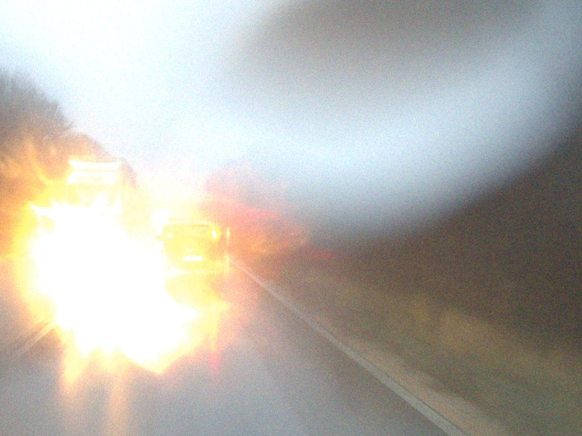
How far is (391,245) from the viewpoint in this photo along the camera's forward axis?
3247cm

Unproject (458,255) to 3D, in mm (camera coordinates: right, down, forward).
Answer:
(4537, 976, 25634)

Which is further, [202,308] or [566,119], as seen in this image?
[202,308]

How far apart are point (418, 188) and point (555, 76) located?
9125 millimetres

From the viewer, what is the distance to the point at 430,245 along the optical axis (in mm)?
27131

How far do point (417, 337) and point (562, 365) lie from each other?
2186 millimetres

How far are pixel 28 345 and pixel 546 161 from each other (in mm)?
12142

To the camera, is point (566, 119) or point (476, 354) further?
point (566, 119)

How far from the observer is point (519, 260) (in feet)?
65.4

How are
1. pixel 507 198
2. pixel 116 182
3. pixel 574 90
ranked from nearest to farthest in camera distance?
pixel 574 90
pixel 507 198
pixel 116 182

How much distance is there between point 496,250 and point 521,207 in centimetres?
103

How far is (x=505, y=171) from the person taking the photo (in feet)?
73.3

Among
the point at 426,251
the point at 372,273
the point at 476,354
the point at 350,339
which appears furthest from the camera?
the point at 426,251

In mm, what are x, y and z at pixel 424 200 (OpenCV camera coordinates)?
(4128, -509, 29319)

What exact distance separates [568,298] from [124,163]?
28.1 metres

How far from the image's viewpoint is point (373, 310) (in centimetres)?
1467

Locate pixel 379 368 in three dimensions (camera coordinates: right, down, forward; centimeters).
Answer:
(93, 152, 987)

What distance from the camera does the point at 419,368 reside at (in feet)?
32.4

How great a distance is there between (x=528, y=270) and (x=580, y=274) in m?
1.69

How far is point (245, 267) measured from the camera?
916 inches

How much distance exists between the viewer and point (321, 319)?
14.3m

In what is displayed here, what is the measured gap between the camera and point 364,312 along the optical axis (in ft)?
49.2

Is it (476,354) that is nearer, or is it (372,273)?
(476,354)
